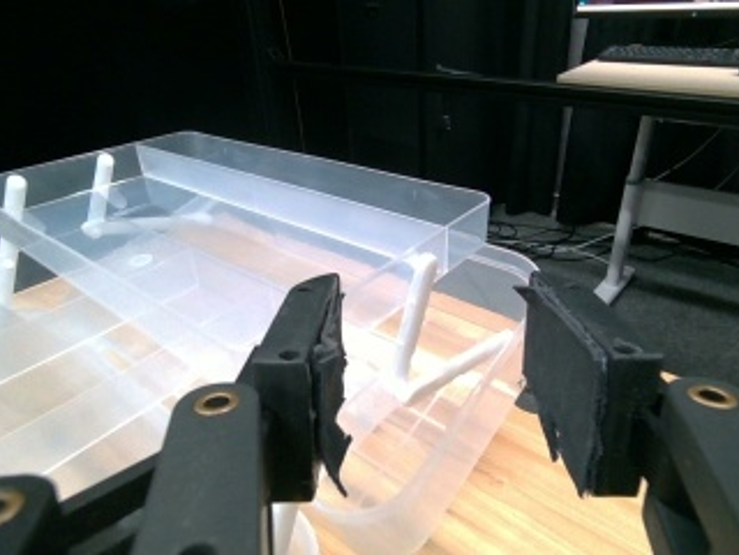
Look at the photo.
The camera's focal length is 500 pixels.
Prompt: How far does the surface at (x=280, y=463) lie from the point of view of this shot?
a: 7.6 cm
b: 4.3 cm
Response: a

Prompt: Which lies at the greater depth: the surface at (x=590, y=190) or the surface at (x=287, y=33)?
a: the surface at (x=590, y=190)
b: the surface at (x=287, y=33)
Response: a

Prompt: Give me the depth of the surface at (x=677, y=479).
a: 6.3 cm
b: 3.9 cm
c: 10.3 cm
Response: a

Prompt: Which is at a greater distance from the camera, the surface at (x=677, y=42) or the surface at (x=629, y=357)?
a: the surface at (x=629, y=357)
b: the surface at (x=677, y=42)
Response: b

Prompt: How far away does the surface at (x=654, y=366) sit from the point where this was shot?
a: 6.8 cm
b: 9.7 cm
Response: a

